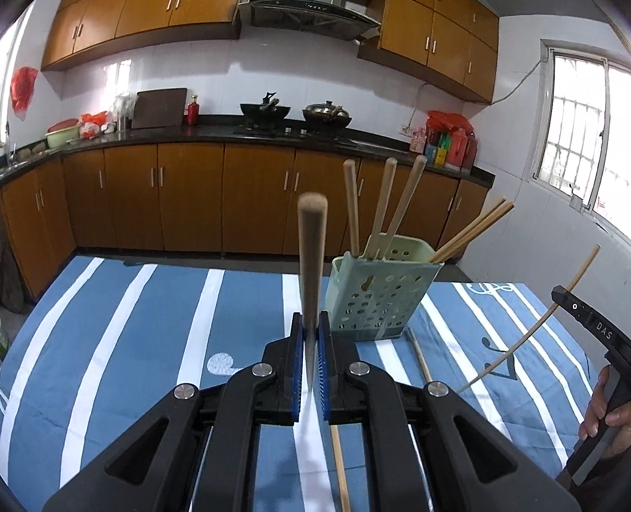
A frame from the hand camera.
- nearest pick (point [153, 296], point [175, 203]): point [153, 296]
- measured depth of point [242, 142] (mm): 1158
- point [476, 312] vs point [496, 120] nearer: point [476, 312]
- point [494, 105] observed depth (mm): 1409
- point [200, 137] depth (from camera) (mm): 1090
